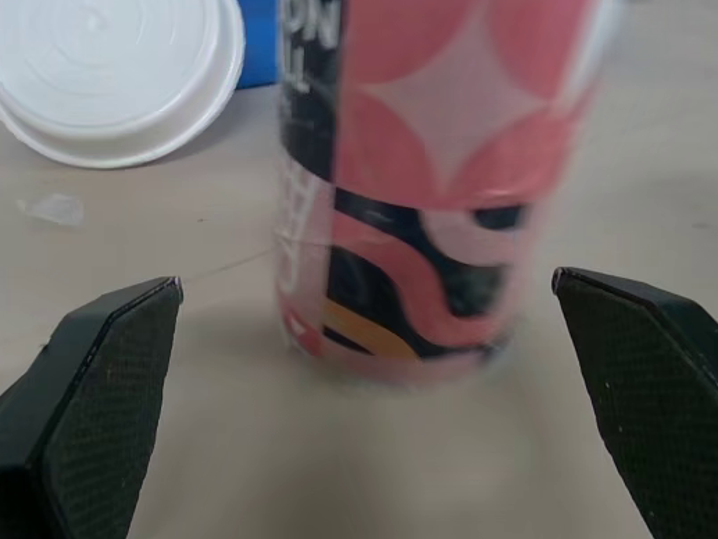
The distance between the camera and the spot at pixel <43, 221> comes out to 17.5 centimeters.
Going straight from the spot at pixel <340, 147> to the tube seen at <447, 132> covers 2.0 centimeters.
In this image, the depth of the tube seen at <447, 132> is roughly 9.4 centimeters.
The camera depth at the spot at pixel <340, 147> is 10.2 centimeters.
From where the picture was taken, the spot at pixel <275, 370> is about 13.4 centimeters away.
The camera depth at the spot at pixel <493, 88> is 9.1 centimeters.
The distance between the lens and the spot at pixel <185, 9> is 20.8 centimeters.
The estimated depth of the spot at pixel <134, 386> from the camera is 7.8 centimeters.
